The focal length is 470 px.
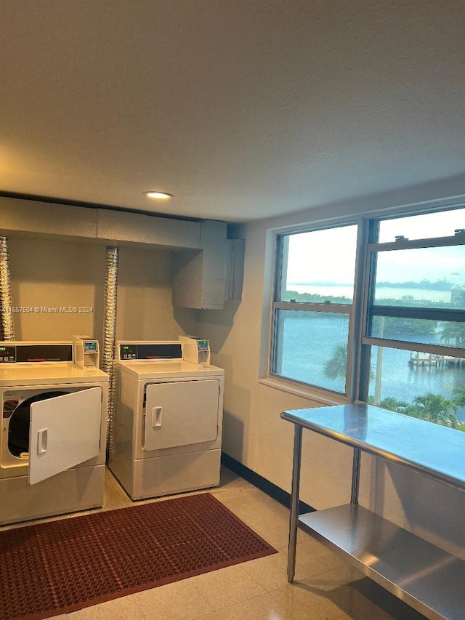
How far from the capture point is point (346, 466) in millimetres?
2918

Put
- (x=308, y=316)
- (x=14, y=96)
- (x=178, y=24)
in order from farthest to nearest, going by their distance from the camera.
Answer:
(x=308, y=316)
(x=14, y=96)
(x=178, y=24)

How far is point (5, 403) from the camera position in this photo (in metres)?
2.97

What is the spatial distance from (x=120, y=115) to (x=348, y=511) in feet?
7.60

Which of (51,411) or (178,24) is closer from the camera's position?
(178,24)

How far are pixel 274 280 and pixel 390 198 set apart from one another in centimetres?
129

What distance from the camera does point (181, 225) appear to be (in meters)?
3.76

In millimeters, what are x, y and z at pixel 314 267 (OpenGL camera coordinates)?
(609, 319, -3471)

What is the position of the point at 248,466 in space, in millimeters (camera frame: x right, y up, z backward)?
(131, -1307, -3896)

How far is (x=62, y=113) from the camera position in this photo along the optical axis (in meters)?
1.66

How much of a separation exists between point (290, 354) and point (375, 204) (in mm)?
1367

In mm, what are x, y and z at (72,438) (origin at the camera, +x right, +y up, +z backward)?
(-1013, -813, -2945)

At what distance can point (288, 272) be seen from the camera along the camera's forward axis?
3.75m

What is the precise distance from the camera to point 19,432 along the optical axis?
10.2ft

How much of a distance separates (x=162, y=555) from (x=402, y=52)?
270cm

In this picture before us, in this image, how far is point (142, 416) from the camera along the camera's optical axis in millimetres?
3328

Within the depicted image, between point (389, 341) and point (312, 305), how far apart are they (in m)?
0.76

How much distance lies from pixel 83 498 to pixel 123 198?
207 centimetres

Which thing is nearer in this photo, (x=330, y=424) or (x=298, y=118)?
(x=298, y=118)

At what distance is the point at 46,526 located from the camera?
2965mm

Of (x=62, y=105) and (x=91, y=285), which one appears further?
(x=91, y=285)

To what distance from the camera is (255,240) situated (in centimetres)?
389

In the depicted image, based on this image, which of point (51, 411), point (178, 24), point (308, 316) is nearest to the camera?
point (178, 24)
